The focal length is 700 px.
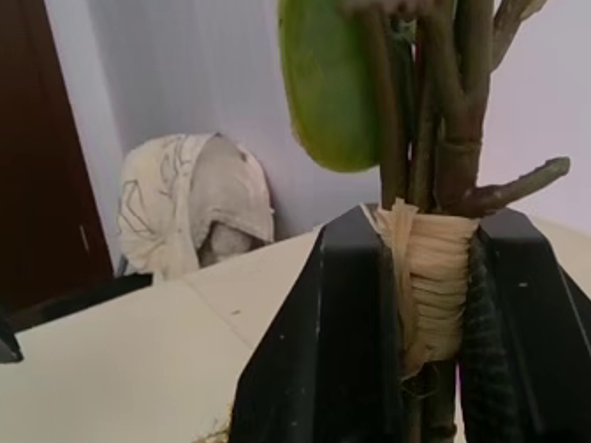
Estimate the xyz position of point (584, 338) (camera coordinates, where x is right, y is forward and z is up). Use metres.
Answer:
(0.028, 0.066, -0.011)

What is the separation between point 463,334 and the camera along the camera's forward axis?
82 millimetres

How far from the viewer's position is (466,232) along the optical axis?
8.2cm

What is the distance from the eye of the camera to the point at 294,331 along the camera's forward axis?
7.0cm

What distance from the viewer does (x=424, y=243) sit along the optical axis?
0.270ft

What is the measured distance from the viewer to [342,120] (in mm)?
84

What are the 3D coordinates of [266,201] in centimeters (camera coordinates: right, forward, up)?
(-5.2, 131.3, 3.9)

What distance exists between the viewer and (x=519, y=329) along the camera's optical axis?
0.218 ft

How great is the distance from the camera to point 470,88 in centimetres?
8.0

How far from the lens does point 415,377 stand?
0.285 ft

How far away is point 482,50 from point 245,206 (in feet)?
4.025

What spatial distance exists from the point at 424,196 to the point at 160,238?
1340mm

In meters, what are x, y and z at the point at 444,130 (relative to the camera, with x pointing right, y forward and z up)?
(0.018, 0.082, 0.011)

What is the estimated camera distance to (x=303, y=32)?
8.1cm

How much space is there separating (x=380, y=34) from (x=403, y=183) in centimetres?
1.9
